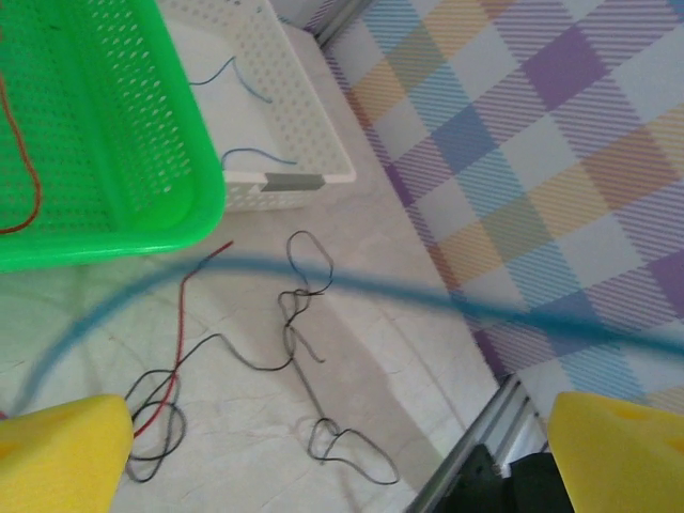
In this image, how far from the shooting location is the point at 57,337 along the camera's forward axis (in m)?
0.275

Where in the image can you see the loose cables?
(291, 331)

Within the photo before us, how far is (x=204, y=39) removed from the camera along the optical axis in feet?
1.742

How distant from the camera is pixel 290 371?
395 mm

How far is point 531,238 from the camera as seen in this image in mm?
680

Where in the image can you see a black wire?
[322,416]

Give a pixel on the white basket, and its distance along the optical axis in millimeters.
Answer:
(310, 160), 508 millimeters

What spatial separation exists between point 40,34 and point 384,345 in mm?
463

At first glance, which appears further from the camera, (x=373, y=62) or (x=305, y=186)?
(x=373, y=62)

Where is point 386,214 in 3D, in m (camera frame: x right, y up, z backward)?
(0.080, 0.069, -0.664)

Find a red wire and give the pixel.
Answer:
[180,321]

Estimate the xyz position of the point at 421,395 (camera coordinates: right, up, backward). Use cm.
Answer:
(10.6, -17.0, -51.7)

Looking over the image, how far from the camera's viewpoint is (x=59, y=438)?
0.234 ft

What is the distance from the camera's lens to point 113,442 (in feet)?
0.286

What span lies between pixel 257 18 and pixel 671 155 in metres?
0.578

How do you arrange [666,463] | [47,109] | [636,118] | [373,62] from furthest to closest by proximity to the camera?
1. [373,62]
2. [636,118]
3. [47,109]
4. [666,463]

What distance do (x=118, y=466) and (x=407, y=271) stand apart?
1.845 feet

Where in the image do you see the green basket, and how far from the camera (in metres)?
(107, 214), 0.334 metres

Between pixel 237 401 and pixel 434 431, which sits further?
pixel 434 431

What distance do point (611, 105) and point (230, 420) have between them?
64.1 cm

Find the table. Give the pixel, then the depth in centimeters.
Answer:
(428, 363), 55.8 centimeters

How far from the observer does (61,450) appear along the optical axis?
72 mm

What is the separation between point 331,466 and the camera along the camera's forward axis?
0.379 m
